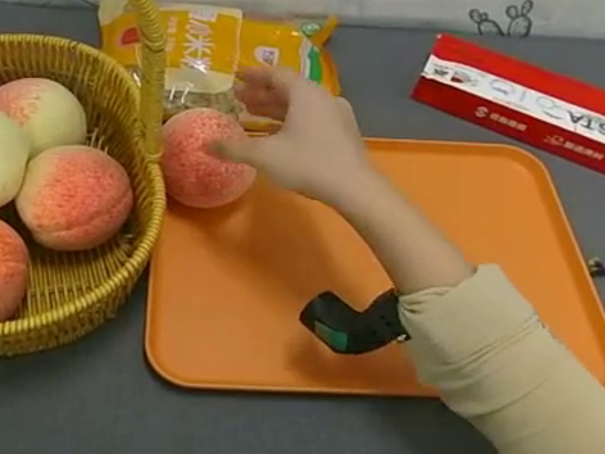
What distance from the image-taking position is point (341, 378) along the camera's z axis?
1.568 ft

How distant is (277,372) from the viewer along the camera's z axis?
0.471 meters

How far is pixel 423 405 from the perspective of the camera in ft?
1.590

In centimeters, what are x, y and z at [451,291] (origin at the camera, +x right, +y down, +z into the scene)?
(7.0, 3.3, 37.2)

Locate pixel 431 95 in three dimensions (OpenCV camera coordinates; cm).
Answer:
(10.8, -12.4, 61.5)

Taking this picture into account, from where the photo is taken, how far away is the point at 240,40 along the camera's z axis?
587 mm

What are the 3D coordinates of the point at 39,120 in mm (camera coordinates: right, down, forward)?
(-175, -78, 453)

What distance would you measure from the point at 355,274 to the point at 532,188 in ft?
0.562

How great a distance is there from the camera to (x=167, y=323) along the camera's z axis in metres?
0.464

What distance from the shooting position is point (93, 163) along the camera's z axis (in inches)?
17.08

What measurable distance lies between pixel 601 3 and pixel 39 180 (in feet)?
1.813

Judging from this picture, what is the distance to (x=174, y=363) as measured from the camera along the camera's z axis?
45.6 cm

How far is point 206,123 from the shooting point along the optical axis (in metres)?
0.478

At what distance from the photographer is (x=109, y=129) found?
52.5 centimetres
